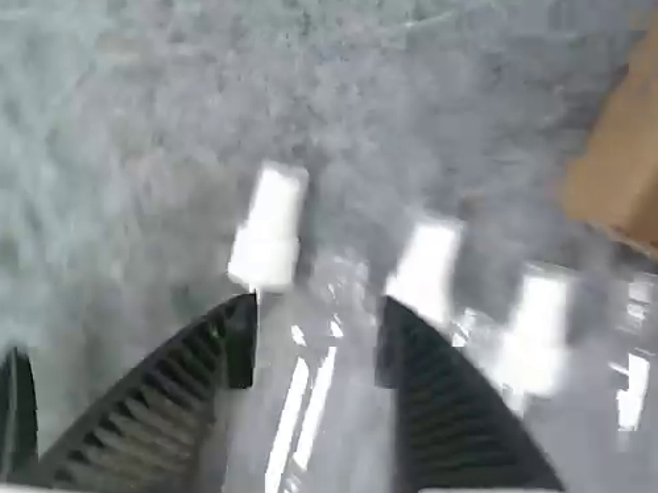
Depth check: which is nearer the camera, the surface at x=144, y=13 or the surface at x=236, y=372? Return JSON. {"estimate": "surface at x=236, y=372"}
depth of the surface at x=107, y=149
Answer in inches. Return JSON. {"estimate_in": 9.0}
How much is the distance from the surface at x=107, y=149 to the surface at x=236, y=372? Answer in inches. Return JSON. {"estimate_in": 5.7}
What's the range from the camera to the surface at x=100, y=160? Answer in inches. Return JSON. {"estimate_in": 9.0}
